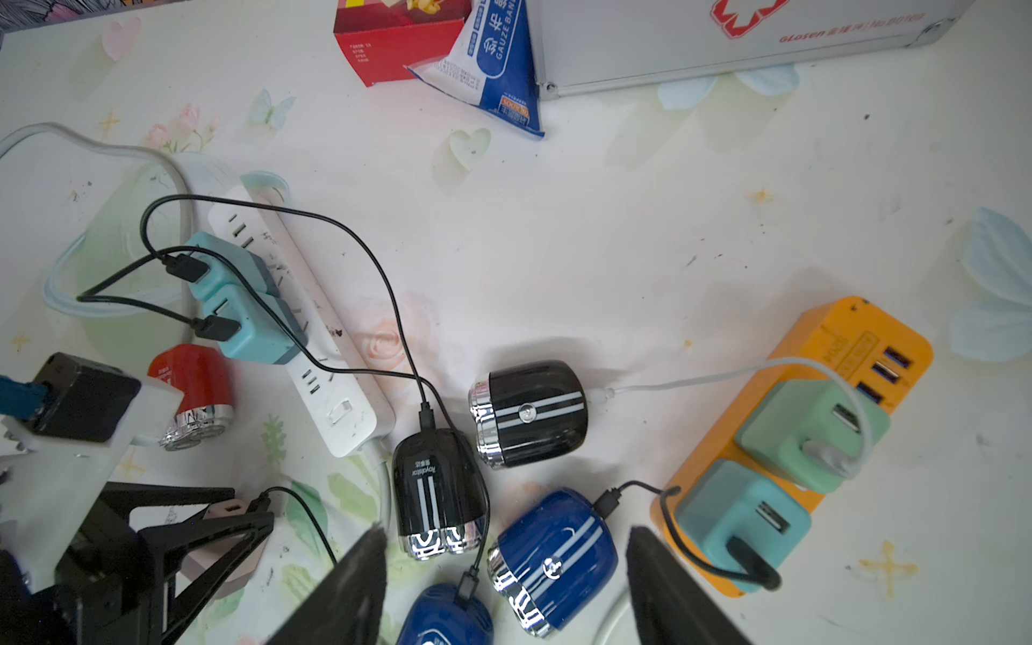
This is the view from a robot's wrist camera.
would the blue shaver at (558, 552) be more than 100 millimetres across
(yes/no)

No.

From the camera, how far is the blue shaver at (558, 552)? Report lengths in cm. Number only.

20.1

